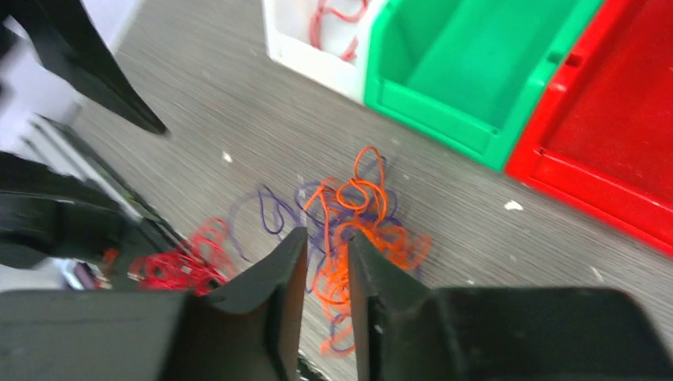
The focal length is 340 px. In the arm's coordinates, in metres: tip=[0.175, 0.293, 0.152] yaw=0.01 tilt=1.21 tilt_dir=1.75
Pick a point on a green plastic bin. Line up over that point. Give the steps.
Green plastic bin: pixel (468, 55)
Spot straight below the gripper: (400, 264)
Error right in the picture ≈ 0.071 m
Error up in the picture ≈ 0.169 m
Picture right, in the arm's axes = (cos(yaw), sin(yaw)) = (cos(0.01), sin(0.01)) = (1.000, 0.010)
Picture up, in the arm's axes = (-sin(yaw), cos(yaw)) = (-0.010, 1.000)
Move = error right × picture right + error up × picture up = 0.071 × (1.000, 0.010) + 0.169 × (-0.010, 1.000) = (0.069, 0.170) m
New position = tip + move = (0.175, 0.293) + (0.069, 0.170) = (0.244, 0.463) m
Distance to move = √(0.069² + 0.170²) = 0.183 m
Lined up before moving (within 0.02 m)? 0.183 ≥ 0.02, so no
